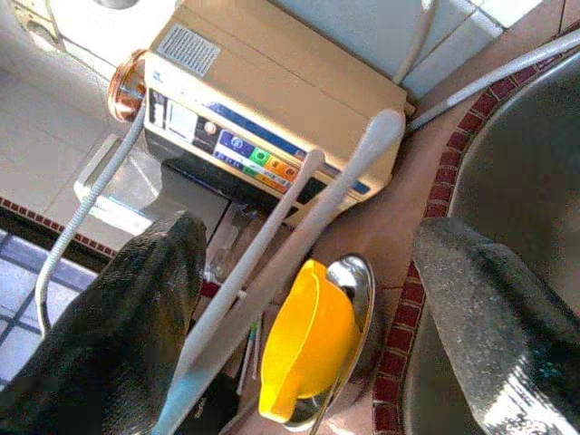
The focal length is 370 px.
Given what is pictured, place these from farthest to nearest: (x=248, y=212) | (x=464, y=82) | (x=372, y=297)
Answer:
(x=248, y=212) > (x=464, y=82) > (x=372, y=297)

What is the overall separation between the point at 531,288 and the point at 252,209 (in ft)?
1.629

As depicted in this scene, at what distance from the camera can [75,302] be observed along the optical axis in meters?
0.063

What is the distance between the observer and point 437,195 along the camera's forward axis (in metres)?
0.323

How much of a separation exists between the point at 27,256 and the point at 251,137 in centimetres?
87.8

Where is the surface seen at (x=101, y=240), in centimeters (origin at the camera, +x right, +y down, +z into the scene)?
(-44.2, 6.8, 86.2)

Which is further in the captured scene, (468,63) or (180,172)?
(180,172)

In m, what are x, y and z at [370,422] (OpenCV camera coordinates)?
(0.060, 0.151, 0.257)

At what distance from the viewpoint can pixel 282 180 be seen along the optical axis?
1.408 feet

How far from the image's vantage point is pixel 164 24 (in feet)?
1.118

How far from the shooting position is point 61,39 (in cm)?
67.8

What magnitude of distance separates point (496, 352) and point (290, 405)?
247 millimetres

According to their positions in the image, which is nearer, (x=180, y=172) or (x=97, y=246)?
(x=180, y=172)

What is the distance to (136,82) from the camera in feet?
1.638

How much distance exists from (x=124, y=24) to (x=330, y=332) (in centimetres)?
57.8

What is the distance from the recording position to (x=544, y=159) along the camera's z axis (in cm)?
30.9

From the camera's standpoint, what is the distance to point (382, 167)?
14.63 inches
